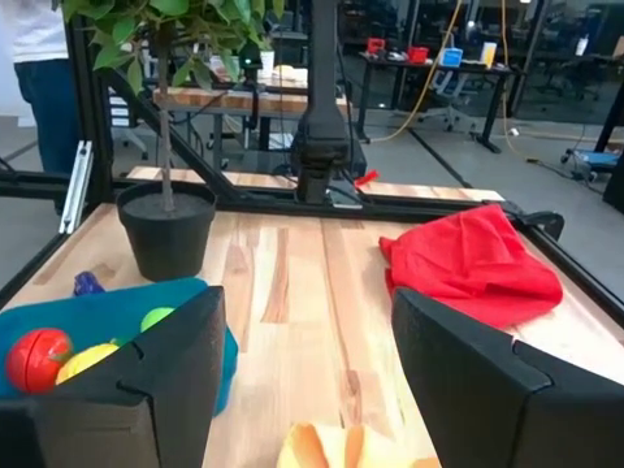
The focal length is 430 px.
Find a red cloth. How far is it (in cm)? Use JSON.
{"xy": [459, 259], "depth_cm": 58.2}
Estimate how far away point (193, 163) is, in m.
0.679
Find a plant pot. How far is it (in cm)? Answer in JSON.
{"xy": [168, 234], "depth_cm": 47.9}
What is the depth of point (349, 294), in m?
0.532
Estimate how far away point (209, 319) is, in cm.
8.6
